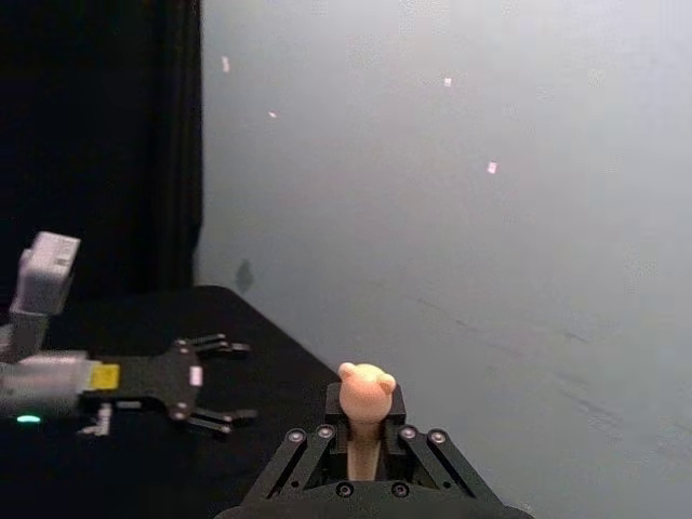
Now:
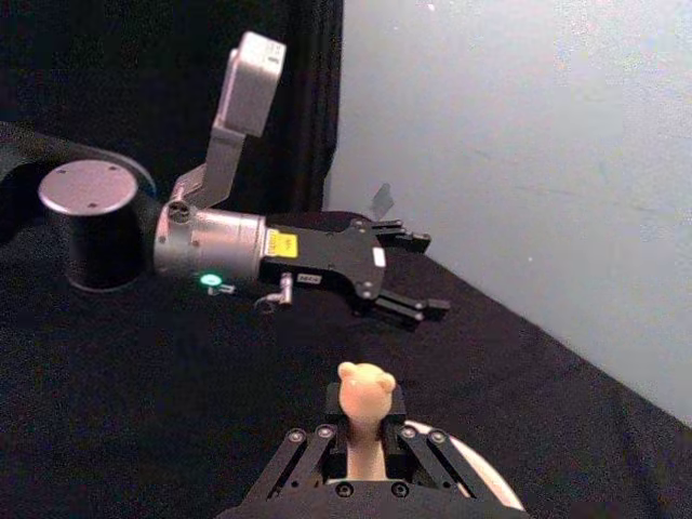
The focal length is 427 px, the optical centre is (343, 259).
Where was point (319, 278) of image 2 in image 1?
[139, 403]
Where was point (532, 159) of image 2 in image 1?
[354, 256]
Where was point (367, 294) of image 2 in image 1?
[179, 415]
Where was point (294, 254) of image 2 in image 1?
[114, 385]
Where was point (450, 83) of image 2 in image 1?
[291, 182]
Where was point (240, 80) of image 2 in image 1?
[31, 284]
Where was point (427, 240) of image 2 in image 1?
[246, 351]
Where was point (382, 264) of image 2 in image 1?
[197, 382]
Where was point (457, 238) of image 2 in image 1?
[306, 317]
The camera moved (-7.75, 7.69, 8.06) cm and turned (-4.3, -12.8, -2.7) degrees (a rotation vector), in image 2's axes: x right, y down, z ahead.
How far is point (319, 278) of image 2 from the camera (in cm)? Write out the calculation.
Same point in image 1: (139, 403)
Lens distortion: small
Without the rotation = (139, 403) rotated by (4.3, 12.8, 2.7) degrees = (244, 352)
Parallax in x = 244 − 319 = -75 px
Pixels from centre = 244 − 343 = -99 px
Depth = (focal length × move right − pixels from centre × move ahead) / parallax = (427 × (-7.75) − (-99) × 8.06) / (-75) = (-3309.25 − (-797.94)) / (-75) = -2511.31 / (-75) = 33.5 cm
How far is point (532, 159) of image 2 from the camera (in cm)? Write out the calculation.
Same point in image 1: (354, 256)
Lens distortion: small
Without the rotation = (354, 256) rotated by (4.3, 12.8, 2.7) degrees = (453, 226)
Parallax in x = 453 − 532 = -79 px
Pixels from centre = 453 − 343 = 110 px
Depth = (focal length × move right − pixels from centre × move ahead) / parallax = (427 × (-7.75) − 110 × 8.06) / (-79) = (-3309.25 − 886.6) / (-79) = -4195.85 / (-79) = 53.1 cm
